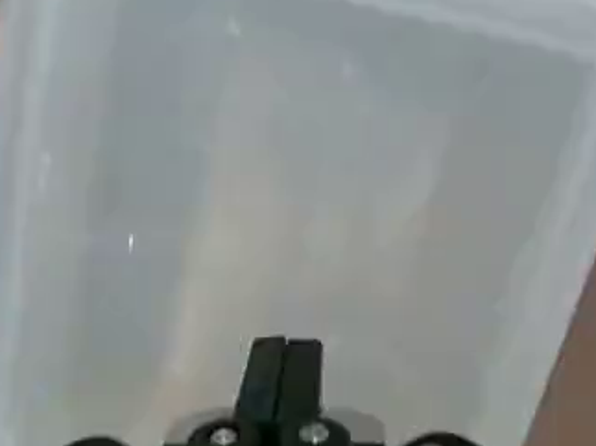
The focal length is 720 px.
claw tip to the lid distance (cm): 14.1
